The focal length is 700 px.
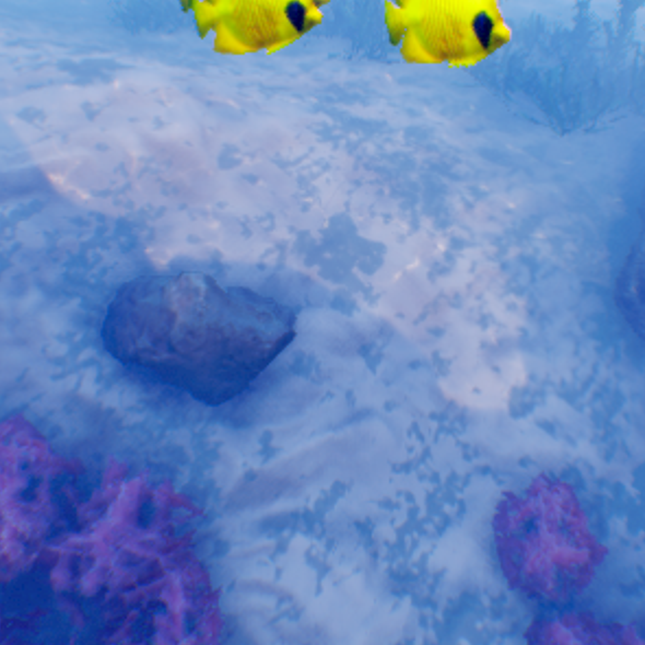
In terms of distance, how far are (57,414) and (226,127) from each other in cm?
497

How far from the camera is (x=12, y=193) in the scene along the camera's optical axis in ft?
32.5

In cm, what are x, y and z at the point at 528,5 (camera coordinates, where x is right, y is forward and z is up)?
(587, 1847, 906)

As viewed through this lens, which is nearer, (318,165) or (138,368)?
(138,368)

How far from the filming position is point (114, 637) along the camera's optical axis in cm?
767

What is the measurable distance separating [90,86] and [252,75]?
3.58m

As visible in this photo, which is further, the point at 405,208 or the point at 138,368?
the point at 405,208

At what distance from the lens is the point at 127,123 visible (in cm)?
1071

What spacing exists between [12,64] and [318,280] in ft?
21.8

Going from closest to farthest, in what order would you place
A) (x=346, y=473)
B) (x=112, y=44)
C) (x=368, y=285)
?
(x=346, y=473) < (x=368, y=285) < (x=112, y=44)

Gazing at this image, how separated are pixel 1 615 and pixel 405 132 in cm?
909

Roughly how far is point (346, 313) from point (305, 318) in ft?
1.95

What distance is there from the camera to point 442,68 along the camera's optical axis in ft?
48.5

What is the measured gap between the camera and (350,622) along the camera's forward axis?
26.5ft

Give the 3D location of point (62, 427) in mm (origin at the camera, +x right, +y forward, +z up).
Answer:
(-3097, 8933, -1172)

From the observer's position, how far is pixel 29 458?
838 centimetres

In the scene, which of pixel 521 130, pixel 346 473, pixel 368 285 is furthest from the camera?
pixel 521 130

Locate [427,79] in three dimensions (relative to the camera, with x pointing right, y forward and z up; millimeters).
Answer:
(2270, 14299, 5259)

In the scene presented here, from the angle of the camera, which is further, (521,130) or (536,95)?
(536,95)

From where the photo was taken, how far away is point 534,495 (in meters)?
9.15

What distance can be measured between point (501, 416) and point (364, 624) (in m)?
3.21

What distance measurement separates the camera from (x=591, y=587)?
28.9 ft

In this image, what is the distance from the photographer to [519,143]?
12463 millimetres
